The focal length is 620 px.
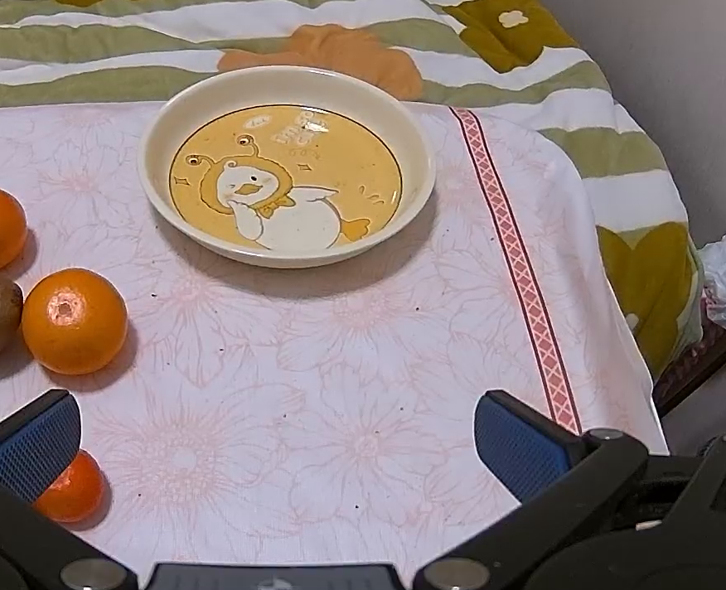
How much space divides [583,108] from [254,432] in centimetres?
65.8

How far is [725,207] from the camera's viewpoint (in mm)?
904

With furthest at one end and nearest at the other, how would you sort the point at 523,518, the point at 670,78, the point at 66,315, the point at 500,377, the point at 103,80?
1. the point at 670,78
2. the point at 103,80
3. the point at 500,377
4. the point at 66,315
5. the point at 523,518

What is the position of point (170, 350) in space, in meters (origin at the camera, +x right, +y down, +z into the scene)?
(-0.108, 0.032, 0.335)

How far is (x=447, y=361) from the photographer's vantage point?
356 millimetres

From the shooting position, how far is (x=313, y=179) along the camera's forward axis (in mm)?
424

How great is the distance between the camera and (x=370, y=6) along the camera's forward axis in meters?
0.89

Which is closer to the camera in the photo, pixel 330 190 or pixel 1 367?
pixel 1 367

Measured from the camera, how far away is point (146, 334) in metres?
0.34

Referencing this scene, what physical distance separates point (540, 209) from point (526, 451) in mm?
354

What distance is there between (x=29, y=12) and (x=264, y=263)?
836mm

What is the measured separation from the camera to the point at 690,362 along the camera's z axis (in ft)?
2.73

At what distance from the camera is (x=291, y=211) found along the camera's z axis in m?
0.40

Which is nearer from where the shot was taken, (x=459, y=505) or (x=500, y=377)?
(x=459, y=505)

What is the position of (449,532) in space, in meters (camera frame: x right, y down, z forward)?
(0.046, 0.119, 0.293)

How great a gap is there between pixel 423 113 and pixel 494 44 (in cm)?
52.3

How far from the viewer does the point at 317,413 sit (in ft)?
1.07

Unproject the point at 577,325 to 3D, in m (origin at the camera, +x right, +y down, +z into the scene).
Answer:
(0.138, 0.021, 0.380)

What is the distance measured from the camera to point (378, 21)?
0.88 metres

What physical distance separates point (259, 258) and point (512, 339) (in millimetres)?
160

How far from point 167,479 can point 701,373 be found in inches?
28.75

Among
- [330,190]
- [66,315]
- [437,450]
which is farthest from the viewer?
[330,190]

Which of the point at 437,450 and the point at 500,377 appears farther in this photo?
the point at 500,377
